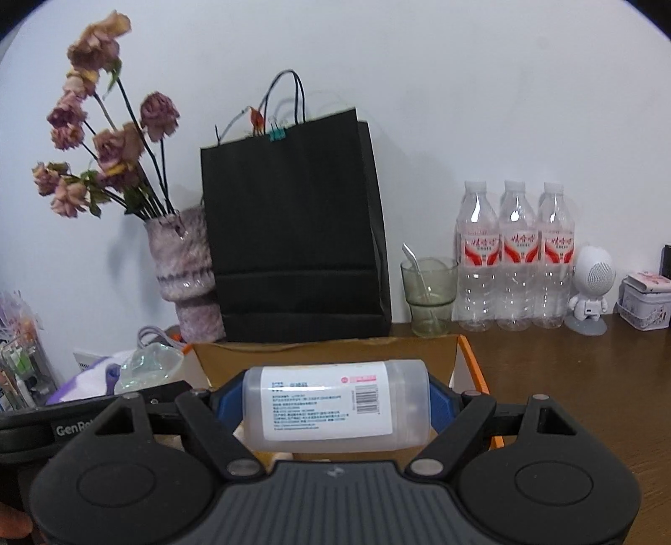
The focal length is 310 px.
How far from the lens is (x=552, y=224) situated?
0.359 meters

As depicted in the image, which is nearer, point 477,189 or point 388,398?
point 388,398

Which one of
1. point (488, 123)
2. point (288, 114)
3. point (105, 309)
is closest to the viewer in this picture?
point (488, 123)

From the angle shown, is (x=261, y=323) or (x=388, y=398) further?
(x=261, y=323)

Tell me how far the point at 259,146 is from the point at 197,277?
0.231 m

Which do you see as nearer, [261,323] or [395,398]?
[395,398]

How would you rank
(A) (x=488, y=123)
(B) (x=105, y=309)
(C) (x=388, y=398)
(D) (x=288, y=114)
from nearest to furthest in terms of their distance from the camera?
(C) (x=388, y=398) → (A) (x=488, y=123) → (D) (x=288, y=114) → (B) (x=105, y=309)

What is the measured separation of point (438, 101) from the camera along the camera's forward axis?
377mm

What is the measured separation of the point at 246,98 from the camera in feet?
1.442

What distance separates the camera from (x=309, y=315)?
1.424ft

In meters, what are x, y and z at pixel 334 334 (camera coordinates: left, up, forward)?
(0.003, -0.044, 0.431)

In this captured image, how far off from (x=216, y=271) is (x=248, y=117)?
26.5 cm

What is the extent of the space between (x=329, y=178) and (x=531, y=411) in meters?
0.345

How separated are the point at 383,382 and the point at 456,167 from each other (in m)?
0.411

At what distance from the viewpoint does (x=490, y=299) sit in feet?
1.399

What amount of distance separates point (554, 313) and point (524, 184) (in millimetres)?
207

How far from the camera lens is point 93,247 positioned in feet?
2.209

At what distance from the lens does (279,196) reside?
1.283ft

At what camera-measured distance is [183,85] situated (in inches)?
17.62

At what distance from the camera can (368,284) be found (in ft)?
1.276

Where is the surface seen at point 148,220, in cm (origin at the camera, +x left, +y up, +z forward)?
(30.9, 13.5, 43.4)

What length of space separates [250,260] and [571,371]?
1.517 ft

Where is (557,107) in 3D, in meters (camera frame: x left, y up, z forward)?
(-0.345, 0.304, 0.320)
